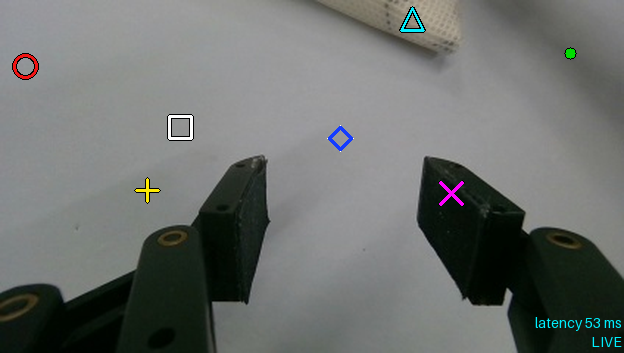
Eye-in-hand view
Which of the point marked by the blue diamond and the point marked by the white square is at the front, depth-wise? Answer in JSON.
{"estimate": "point marked by the white square"}

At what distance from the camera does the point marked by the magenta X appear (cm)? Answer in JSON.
{"estimate_cm": 8.5}

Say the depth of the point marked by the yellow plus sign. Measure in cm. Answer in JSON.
{"estimate_cm": 13.3}

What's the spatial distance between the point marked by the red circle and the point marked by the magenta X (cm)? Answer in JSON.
{"estimate_cm": 17.7}

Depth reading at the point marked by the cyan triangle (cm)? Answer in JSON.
{"estimate_cm": 19.3}

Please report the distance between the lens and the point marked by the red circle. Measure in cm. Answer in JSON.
{"estimate_cm": 13.7}

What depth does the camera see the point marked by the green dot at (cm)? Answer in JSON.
{"estimate_cm": 27.1}

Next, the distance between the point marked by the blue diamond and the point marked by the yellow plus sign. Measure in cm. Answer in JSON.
{"estimate_cm": 9.6}

